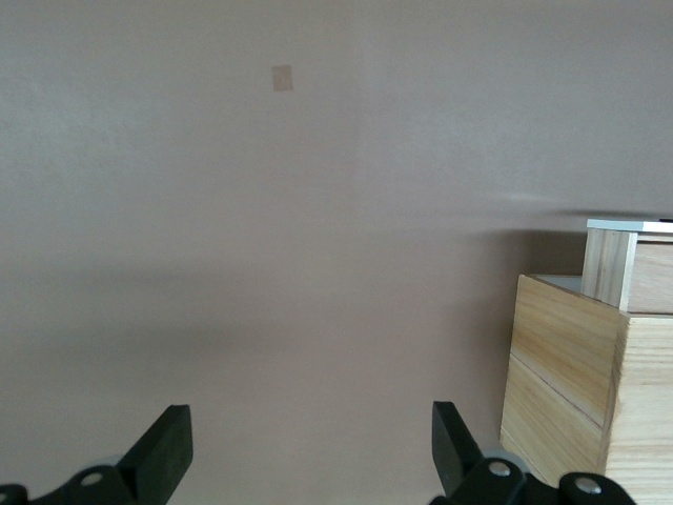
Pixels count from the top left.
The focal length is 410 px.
Where is the box at 590,389 left-right relative to the gripper fingers, and how far (inches)? Tell me briefly. -> Roughly 10.4 inches to the right for the box at 590,389.
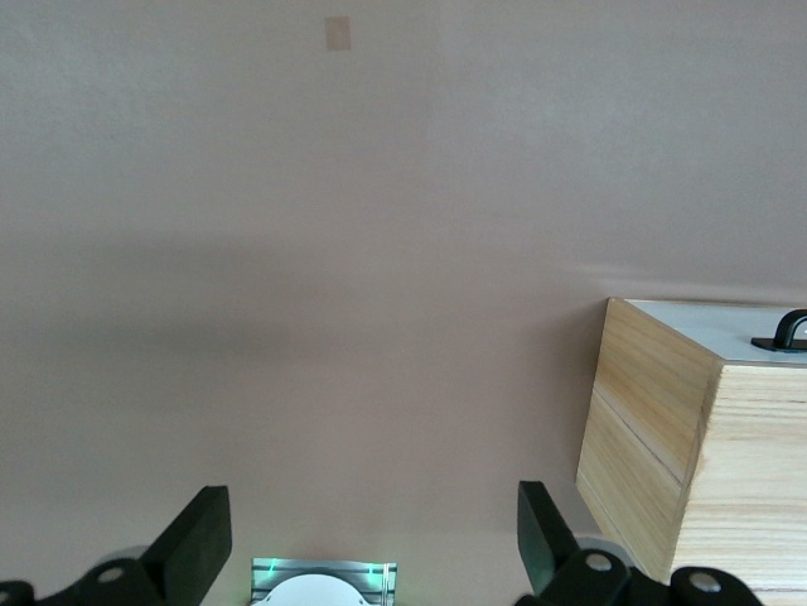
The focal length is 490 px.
Where is the box at 694,467 left-right relative to the gripper fingers, and how far (inches)? Tell me briefly. -> Roughly 9.6 inches to the right for the box at 694,467.
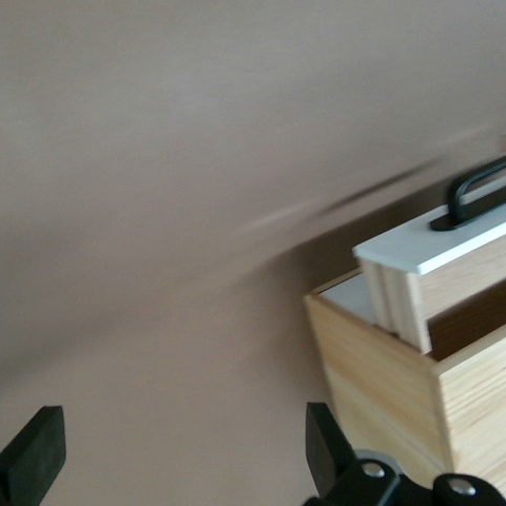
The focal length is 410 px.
Where is the handle left-right relative to the gripper fingers, and how far (inches)? Tell me briefly. -> Roughly 8.7 inches to the right for the handle.
